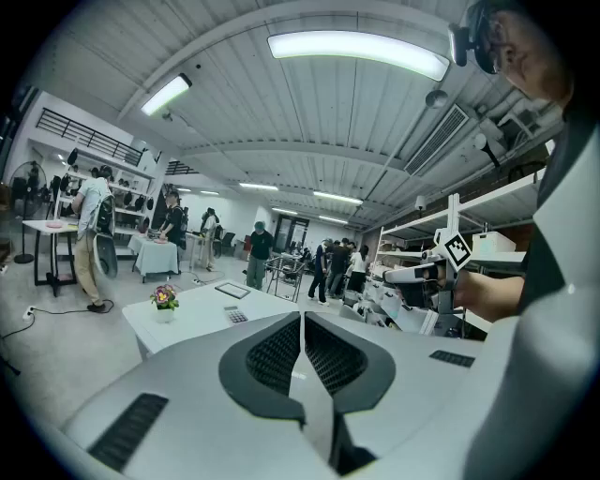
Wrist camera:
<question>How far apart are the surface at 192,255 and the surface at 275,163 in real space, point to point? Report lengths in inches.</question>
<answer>117.8 inches</answer>
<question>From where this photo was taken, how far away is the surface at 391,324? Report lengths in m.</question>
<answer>1.641 meters</answer>
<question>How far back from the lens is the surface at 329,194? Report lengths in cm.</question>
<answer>334.3 centimeters</answer>
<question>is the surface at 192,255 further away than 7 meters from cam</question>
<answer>no</answer>
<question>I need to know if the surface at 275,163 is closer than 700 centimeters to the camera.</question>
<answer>yes</answer>
